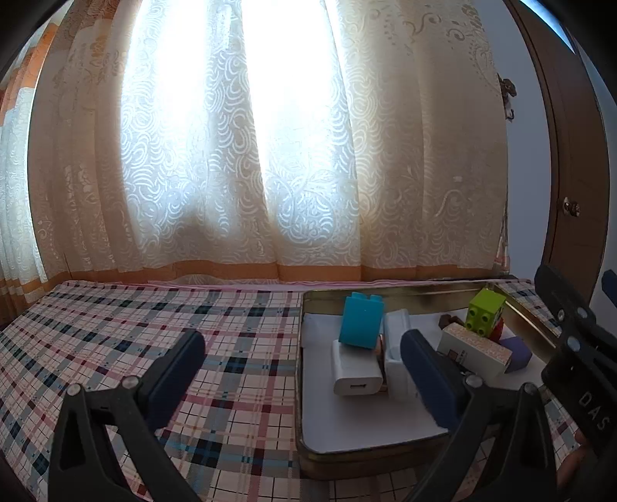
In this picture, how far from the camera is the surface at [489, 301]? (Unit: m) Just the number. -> 0.176
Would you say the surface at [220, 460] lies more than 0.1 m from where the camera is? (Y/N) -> Y.
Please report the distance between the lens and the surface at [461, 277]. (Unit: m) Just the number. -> 0.406
